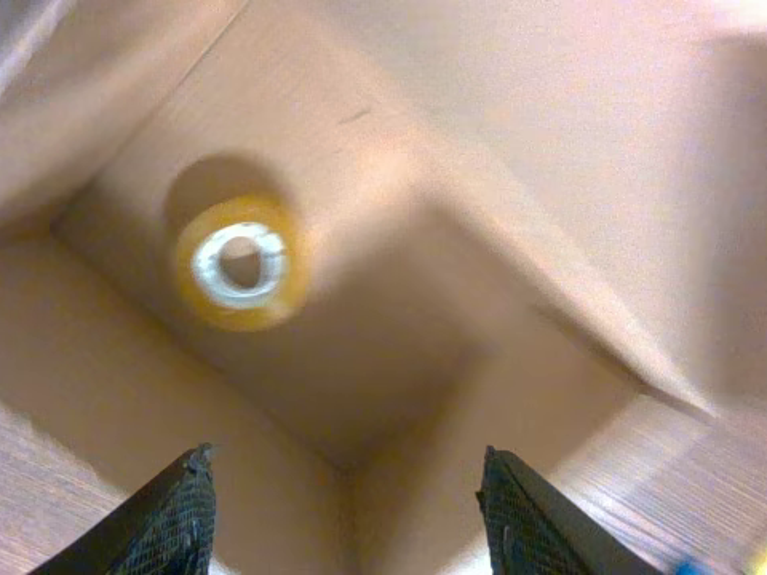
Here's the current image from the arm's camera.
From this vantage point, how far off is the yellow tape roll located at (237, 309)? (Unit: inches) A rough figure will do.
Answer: Approx. 9 inches.
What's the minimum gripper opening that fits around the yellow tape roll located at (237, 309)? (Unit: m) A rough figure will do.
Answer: Approx. 0.05 meters.
